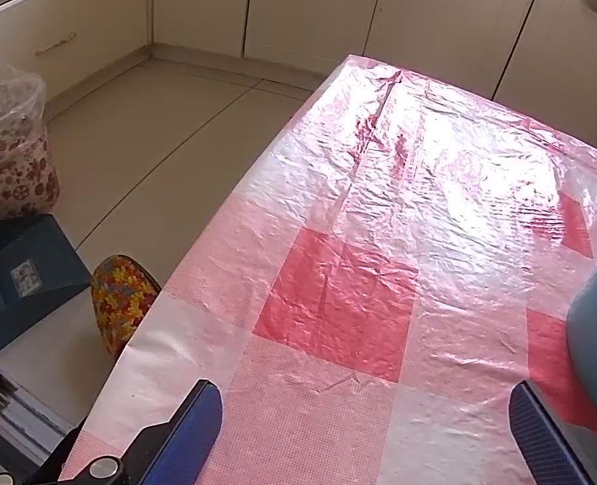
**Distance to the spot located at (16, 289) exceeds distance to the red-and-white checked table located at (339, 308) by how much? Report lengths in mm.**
462 mm

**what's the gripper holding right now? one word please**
nothing

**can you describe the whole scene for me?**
a table with a shiny, wrinkled red, pink and white checked cover fills most of the view, with light glaring off its far end. to the left is a tiled floor with a patterned bag, a dark blue-green object and something with a colourful floral pattern, and pale cabinets run along the back. two dark gripper fingers show at the bottom, and part of a blue-grey rounded object is at the right edge.

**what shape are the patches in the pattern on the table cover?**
squares, roughly

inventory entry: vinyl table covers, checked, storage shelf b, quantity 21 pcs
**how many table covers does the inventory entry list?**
21 pcs

